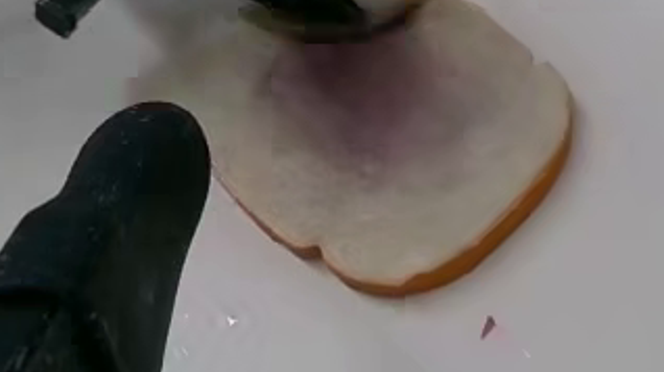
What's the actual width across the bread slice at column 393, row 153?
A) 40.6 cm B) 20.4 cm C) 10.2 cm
C) 10.2 cm
